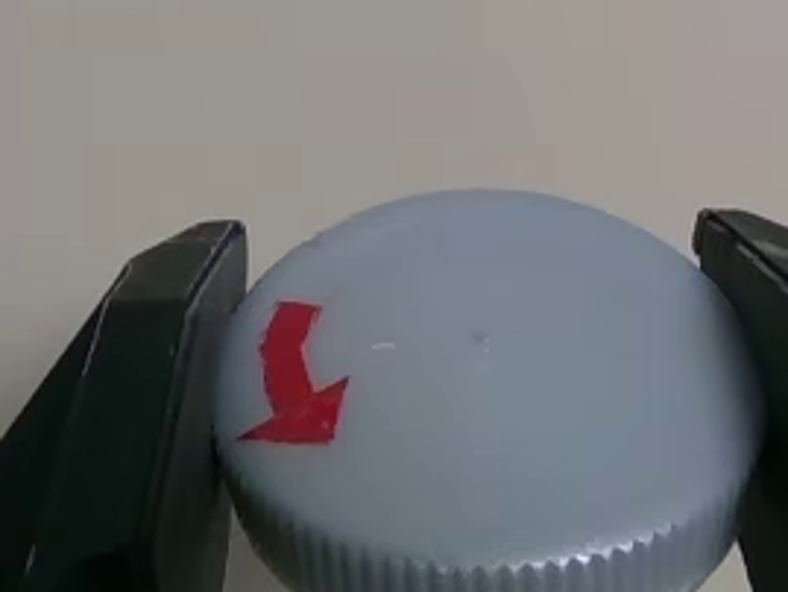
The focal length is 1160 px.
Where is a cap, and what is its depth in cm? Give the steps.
Position in the image: (484, 408)
Edges: (218, 420), (760, 420)
Size in the image = 760 - 218 = 542 px
Real size ≈ 4.6 cm
Depth = focal length * real size / size in the image = 1160 * 4.6 / 542 = 9.8 cm
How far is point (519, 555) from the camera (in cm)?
8.7
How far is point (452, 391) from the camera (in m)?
0.098
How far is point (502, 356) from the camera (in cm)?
10.0
